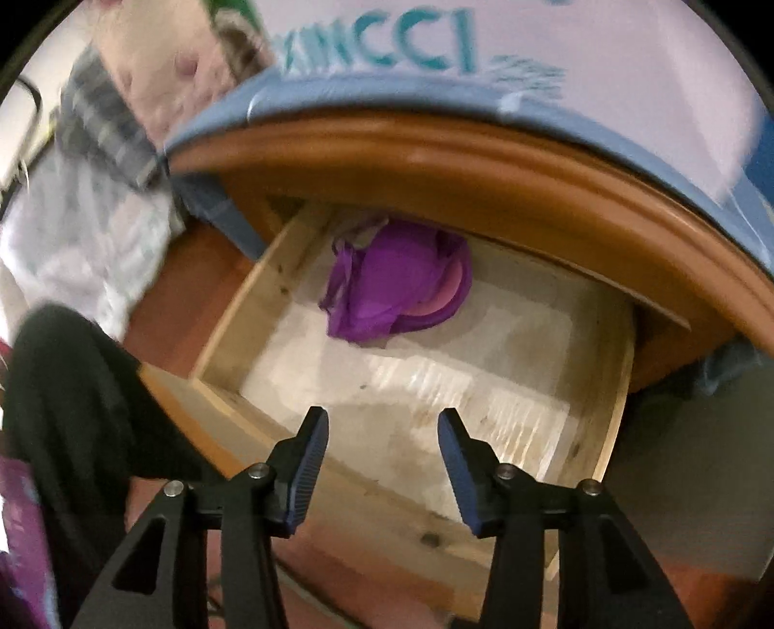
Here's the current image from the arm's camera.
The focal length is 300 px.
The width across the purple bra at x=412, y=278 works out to 4.0 inches.
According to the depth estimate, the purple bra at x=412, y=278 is 9.4 inches from the camera.
